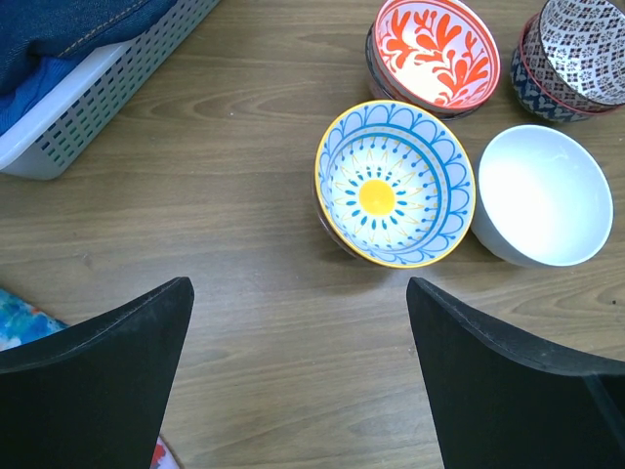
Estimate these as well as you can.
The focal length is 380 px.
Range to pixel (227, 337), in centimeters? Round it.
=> Approx. 29 cm
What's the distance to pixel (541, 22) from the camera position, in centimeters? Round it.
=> Approx. 33 cm
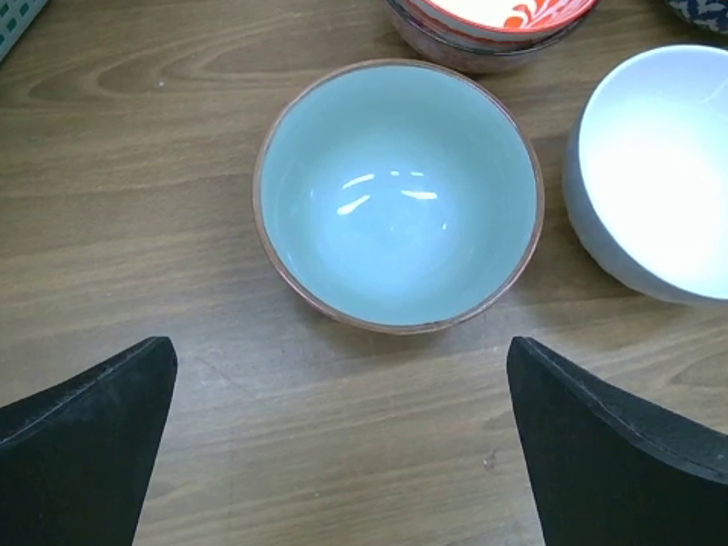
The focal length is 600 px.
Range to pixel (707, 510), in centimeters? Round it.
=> Approx. 6 cm
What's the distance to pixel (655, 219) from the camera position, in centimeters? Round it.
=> Approx. 29 cm
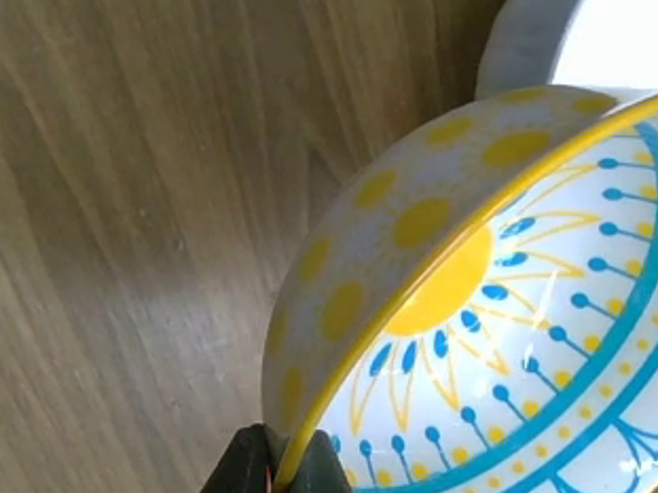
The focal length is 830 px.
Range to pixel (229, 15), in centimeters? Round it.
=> Approx. 23 cm
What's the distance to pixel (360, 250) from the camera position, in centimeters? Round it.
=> Approx. 12 cm
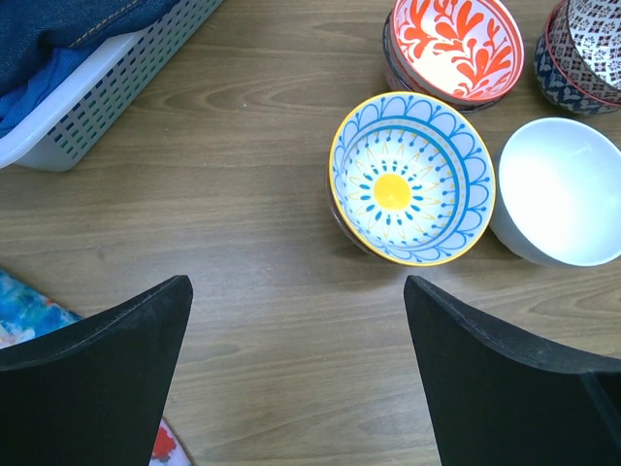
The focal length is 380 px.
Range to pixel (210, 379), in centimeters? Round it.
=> Approx. 28 cm
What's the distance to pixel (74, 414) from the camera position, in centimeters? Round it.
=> Approx. 8 cm
